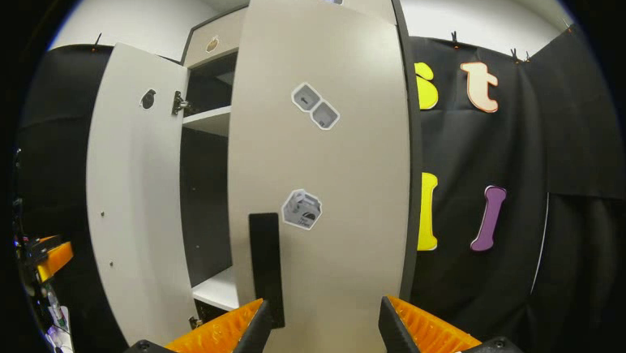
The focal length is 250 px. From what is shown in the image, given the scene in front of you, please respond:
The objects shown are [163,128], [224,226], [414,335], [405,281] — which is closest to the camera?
[414,335]

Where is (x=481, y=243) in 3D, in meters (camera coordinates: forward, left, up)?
(0.756, -0.665, -0.265)

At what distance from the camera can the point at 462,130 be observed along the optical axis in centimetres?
78.7

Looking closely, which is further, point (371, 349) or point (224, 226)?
point (224, 226)

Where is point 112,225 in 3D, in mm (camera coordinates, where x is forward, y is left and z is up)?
(321, 372, -76)

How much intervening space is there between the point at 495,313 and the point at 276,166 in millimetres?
1199

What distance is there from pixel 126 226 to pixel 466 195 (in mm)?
1024

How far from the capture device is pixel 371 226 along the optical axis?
0.318m

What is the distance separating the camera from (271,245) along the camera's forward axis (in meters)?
0.261

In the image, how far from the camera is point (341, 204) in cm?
30.2

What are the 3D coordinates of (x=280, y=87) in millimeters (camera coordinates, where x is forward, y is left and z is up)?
(270, 38, 122)

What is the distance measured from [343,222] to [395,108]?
202 mm

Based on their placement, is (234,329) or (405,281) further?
(405,281)

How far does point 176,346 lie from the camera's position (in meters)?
0.070

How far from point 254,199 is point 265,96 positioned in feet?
0.436

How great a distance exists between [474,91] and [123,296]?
4.317ft

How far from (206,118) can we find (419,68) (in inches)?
32.54

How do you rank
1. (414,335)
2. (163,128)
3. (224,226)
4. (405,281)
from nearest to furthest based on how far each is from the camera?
(414,335)
(405,281)
(163,128)
(224,226)

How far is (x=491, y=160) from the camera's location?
754 millimetres

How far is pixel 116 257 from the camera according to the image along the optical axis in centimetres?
31.6

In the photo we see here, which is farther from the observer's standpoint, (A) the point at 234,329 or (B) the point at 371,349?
(B) the point at 371,349

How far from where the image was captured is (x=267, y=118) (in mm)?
263

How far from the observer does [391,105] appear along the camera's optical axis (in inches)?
13.02
